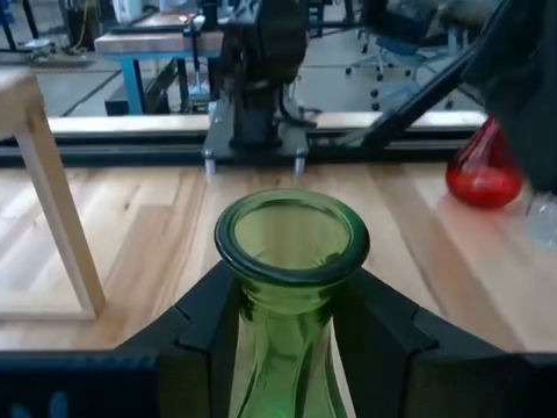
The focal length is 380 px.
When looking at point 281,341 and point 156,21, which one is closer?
point 281,341

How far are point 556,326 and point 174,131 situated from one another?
453 mm

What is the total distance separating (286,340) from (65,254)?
0.19 metres

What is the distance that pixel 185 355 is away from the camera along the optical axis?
0.166 ft

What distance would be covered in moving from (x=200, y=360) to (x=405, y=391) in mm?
35

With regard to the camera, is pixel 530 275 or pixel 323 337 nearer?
pixel 323 337

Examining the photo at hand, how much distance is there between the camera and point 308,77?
3844mm

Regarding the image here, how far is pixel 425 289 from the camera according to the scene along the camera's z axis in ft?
0.96

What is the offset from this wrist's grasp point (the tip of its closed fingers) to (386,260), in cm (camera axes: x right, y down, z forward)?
(8.7, 2.3, 21.1)

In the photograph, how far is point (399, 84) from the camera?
3574 mm

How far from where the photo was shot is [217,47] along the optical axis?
134.6 cm

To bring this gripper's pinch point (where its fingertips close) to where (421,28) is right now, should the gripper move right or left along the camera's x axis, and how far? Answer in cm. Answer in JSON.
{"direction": "right", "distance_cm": 6.9}

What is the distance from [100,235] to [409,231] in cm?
28.9

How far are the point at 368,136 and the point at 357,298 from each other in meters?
0.40

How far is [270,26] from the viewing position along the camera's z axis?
0.37 meters

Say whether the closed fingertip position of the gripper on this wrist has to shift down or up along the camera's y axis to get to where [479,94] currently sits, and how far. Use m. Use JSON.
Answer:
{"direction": "up", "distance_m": 0.071}

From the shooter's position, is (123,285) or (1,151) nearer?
(123,285)

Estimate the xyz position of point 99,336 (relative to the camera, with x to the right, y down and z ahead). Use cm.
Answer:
(-12.3, 8.7, 24.8)

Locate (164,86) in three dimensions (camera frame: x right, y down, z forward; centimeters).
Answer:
(-64.0, -68.4, 206.3)

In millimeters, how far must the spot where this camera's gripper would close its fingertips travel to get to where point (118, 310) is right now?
206

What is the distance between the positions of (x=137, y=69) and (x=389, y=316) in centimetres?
158.5

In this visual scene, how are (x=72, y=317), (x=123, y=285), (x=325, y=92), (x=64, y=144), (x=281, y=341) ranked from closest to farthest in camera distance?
(x=281, y=341) < (x=72, y=317) < (x=123, y=285) < (x=64, y=144) < (x=325, y=92)

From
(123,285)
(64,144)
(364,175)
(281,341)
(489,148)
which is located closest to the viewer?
(281,341)

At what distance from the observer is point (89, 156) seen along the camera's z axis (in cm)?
46.1

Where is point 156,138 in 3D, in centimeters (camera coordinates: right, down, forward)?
(-16.6, -9.5, 49.9)

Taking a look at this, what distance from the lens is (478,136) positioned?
0.38 meters

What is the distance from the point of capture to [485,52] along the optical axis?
0.16 meters
